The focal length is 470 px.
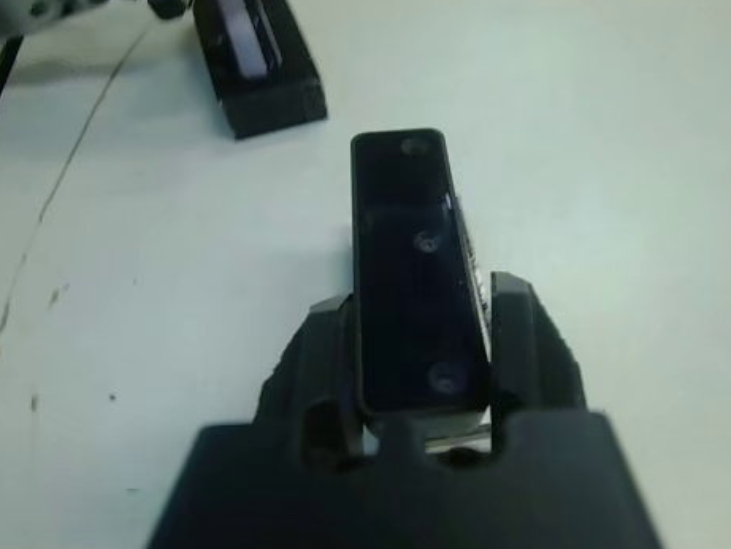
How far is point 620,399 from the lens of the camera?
0.18m

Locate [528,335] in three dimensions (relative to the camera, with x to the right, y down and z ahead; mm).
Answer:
(31, 12, 87)

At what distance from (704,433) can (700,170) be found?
0.14 meters

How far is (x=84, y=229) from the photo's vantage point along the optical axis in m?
0.25

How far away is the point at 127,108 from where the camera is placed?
297 millimetres

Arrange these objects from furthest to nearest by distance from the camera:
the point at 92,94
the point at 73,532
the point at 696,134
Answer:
the point at 92,94
the point at 696,134
the point at 73,532

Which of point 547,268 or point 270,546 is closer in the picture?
point 270,546

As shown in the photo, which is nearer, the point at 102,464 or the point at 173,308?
the point at 102,464

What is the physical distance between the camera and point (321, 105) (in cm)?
27.1

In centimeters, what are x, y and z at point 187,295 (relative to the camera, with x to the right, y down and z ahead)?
(-8.2, 1.0, 22.9)

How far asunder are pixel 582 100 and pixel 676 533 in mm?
232

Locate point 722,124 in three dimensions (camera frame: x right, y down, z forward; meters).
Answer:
(0.205, -0.087, 0.258)

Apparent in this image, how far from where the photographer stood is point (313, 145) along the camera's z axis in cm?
27.1

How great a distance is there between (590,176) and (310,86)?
15.6cm

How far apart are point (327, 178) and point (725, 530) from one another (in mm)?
236

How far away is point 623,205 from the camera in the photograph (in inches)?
9.24

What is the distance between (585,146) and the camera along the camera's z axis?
0.843 ft

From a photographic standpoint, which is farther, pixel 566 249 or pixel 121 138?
pixel 121 138

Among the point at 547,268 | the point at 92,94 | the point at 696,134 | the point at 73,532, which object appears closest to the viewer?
the point at 73,532

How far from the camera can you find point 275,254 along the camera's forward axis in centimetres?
23.6

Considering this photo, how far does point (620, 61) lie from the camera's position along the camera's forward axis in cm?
29.0

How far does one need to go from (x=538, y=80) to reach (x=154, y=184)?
8.96 inches

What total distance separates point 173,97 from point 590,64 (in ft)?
0.83
